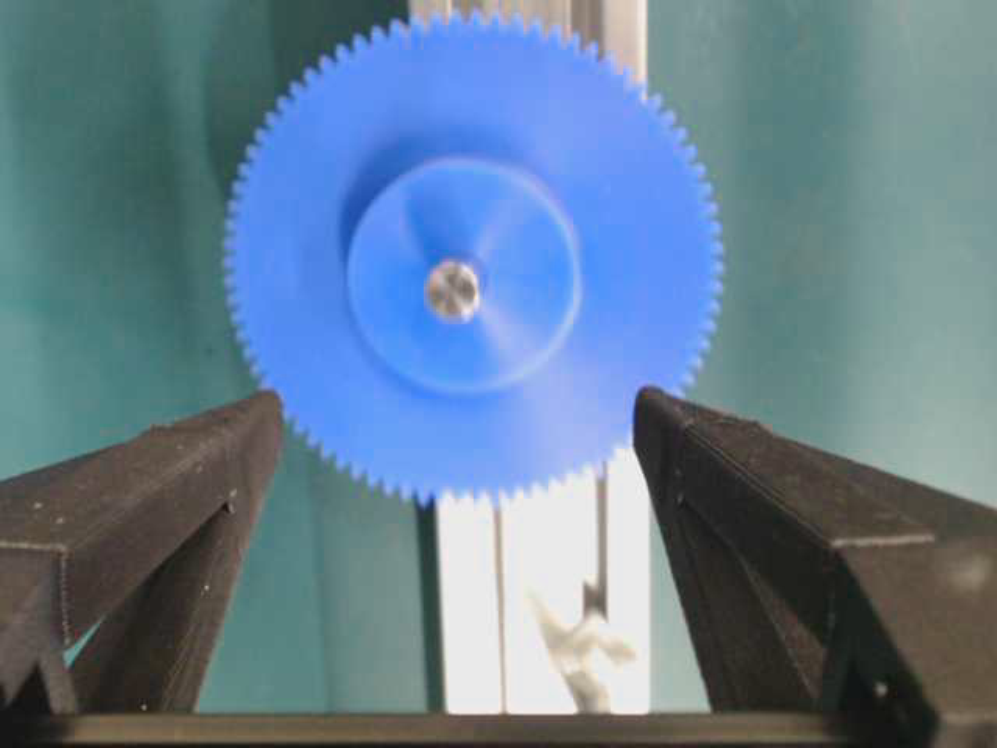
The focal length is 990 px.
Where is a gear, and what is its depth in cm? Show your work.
Position in the image: (472, 245)
Edges: (239, 330), (703, 175)
Apparent span = sqrt((703 - 239)^2 + (330 - 175)^2) = 489 px
True span ≈ 10.7 cm
Depth = focal length * true span / apparent span = 990 * 10.7 / 489 = 21.7 cm
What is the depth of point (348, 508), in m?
0.286
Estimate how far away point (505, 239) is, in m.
0.205
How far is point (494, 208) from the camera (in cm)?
20.4
